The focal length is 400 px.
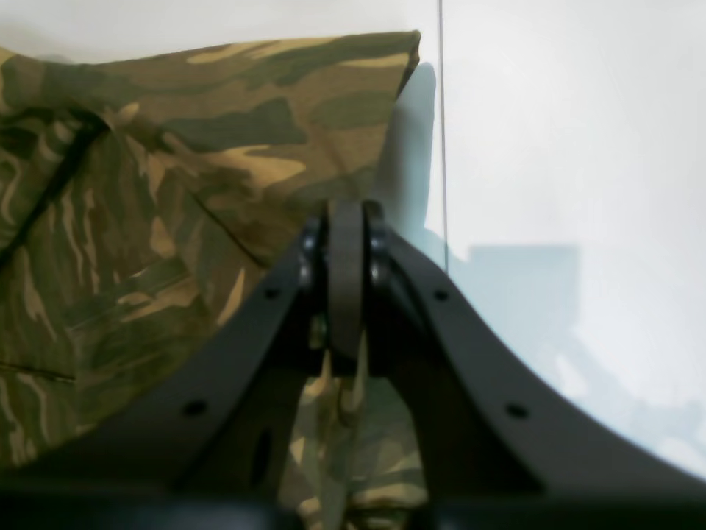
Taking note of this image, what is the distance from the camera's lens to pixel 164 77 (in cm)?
18.2

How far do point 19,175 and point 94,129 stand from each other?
64 millimetres

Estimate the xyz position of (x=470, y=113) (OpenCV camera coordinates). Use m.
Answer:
(0.047, -0.061, 0.162)

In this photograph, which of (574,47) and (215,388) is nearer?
(215,388)

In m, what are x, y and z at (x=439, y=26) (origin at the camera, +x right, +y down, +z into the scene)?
(0.034, -0.095, 0.160)

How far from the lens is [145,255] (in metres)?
0.214

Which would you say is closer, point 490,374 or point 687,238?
point 490,374

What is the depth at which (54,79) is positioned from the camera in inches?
7.74

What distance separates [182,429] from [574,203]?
0.513 ft

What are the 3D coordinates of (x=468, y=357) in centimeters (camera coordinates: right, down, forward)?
(1.9, 1.5, 6.6)

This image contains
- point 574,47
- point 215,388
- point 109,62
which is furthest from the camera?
point 109,62

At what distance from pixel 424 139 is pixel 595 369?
0.388ft

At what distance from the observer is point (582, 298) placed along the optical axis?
161 mm

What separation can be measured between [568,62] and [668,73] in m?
0.033

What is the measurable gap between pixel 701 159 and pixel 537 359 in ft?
0.310

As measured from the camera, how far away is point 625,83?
14.3cm

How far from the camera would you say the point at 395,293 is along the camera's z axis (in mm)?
88

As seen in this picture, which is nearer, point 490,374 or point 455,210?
point 490,374

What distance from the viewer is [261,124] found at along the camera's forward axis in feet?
0.540

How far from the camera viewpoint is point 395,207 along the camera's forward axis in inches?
7.04

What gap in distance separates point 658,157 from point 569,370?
0.292 feet

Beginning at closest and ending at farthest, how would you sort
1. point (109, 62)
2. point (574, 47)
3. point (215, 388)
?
point (215, 388), point (574, 47), point (109, 62)

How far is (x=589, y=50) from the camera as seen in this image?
0.145 meters
